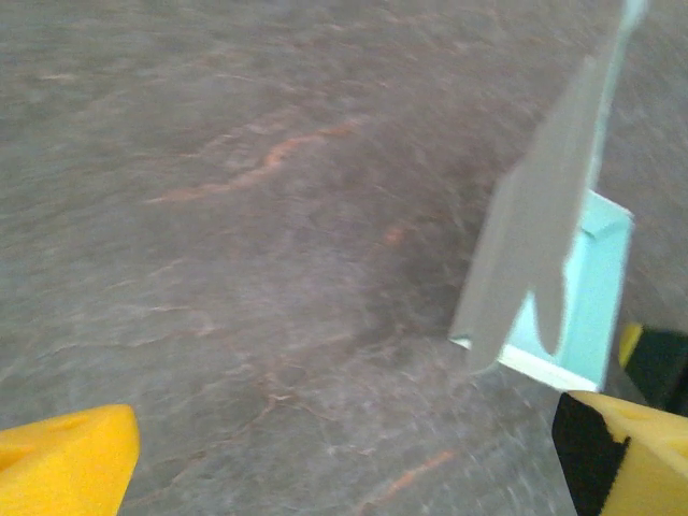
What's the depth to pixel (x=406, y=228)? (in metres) 0.345 m.
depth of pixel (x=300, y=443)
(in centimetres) 28.8 cm.
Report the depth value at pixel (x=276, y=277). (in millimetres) 313 mm.
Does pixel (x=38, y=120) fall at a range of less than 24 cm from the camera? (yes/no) No.
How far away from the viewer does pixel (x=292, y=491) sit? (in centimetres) 28.0 cm.
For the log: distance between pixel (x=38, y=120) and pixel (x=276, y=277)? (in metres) 0.207 m.
